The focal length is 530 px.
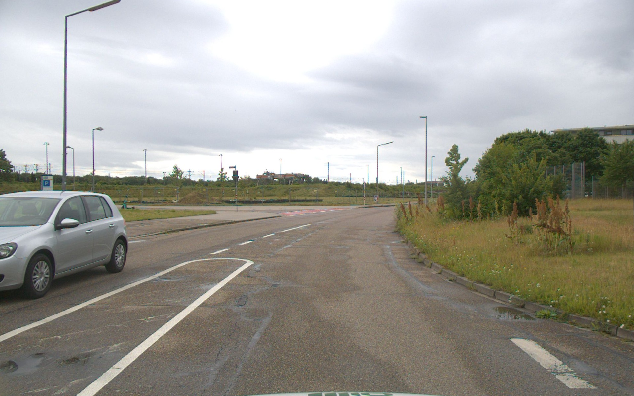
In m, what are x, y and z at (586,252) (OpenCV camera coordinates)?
(5.76, 1.21, 11.63)

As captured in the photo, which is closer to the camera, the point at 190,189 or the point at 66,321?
the point at 66,321

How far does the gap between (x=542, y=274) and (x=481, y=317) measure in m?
3.15

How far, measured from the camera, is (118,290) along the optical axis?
26.0 feet

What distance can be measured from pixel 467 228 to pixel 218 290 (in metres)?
11.8

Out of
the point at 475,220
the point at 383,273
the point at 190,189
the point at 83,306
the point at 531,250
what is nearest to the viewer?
the point at 83,306

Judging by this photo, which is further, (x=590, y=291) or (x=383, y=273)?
(x=383, y=273)

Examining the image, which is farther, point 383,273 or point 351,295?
point 383,273

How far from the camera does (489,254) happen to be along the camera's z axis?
10.6 metres

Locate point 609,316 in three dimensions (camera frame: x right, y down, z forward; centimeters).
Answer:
(335, 136, 623)

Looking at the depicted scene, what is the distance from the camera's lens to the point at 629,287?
773 centimetres

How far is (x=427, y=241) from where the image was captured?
45.0ft

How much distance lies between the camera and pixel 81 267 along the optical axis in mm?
8730

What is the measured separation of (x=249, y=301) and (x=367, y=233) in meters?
13.5

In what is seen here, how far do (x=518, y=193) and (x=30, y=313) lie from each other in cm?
2102

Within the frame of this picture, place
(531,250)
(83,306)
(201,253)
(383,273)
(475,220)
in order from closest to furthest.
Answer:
1. (83,306)
2. (383,273)
3. (531,250)
4. (201,253)
5. (475,220)

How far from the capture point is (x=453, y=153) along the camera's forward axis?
45609mm

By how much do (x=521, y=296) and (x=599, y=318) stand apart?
4.76ft

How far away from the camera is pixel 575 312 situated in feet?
21.8

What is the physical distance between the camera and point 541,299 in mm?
7284

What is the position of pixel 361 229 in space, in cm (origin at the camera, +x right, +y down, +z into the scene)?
(172, 144, 2339)

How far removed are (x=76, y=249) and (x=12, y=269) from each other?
1102mm

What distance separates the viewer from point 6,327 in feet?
18.9
